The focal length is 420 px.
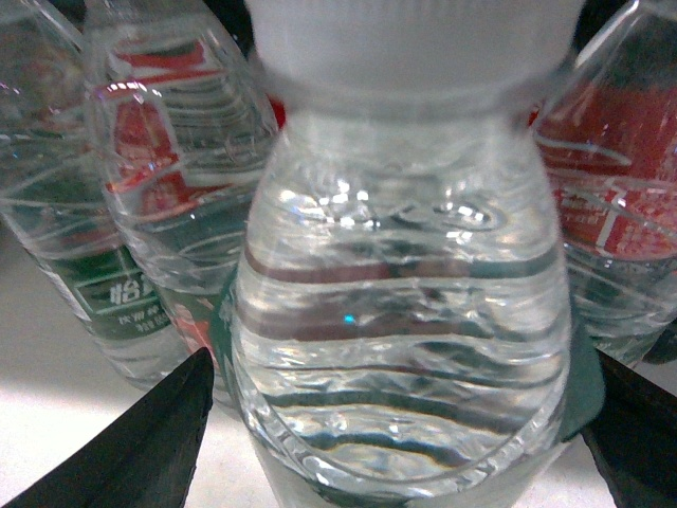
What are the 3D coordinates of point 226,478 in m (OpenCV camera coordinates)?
(-0.060, 0.109, 0.211)

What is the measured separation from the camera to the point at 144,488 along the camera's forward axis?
70 millimetres

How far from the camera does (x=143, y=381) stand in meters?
0.230

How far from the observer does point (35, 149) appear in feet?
0.484

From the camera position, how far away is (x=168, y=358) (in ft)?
0.731

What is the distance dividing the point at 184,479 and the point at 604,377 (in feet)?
0.288

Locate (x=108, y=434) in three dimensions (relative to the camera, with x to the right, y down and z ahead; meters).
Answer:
(-0.040, 0.029, 0.071)

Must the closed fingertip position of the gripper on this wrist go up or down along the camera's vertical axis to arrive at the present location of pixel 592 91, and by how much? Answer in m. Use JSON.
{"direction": "up", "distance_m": 0.069}

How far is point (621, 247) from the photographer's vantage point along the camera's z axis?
12.1cm

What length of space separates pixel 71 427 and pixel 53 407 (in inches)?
0.79

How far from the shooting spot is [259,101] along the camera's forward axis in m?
0.134

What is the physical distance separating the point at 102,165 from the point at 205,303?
0.185ft

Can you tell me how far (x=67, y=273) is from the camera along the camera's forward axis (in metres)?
0.169

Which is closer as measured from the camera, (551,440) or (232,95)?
(551,440)

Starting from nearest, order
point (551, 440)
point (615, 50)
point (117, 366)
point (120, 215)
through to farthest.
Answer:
point (551, 440) < point (615, 50) < point (120, 215) < point (117, 366)

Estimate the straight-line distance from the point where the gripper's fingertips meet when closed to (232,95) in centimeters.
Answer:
8.9

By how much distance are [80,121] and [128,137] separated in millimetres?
37

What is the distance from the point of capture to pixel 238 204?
0.449 feet

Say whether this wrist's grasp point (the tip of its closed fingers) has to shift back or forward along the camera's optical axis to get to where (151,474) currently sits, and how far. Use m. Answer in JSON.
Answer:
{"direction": "back", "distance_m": 0.029}

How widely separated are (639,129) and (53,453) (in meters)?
0.296

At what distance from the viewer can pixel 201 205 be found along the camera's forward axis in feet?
0.438

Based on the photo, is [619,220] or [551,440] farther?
[619,220]

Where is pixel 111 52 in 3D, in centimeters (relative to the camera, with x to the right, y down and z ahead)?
(-6.6, -5.9, 11.7)

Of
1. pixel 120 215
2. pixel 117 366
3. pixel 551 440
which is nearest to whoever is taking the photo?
pixel 551 440

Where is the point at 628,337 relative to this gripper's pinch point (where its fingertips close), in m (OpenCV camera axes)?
(0.084, 0.002, 0.037)

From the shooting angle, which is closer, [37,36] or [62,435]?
[37,36]

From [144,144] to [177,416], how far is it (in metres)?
0.082
